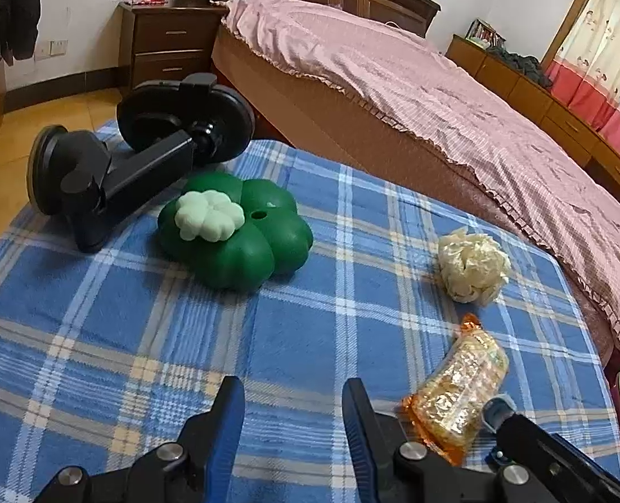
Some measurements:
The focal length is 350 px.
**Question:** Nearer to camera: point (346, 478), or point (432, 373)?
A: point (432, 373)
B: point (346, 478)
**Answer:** B

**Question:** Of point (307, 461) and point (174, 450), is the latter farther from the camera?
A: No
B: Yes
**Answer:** A

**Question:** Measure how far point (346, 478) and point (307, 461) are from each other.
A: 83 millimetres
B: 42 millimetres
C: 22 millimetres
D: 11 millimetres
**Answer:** C

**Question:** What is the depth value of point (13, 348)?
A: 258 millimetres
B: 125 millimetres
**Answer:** B

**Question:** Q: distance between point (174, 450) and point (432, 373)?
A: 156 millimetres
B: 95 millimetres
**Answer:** A

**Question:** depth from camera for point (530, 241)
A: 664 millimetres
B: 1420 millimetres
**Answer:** A

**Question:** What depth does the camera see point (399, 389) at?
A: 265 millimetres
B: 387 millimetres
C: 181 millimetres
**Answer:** C

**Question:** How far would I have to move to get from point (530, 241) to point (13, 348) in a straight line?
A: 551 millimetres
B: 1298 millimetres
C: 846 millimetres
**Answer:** C

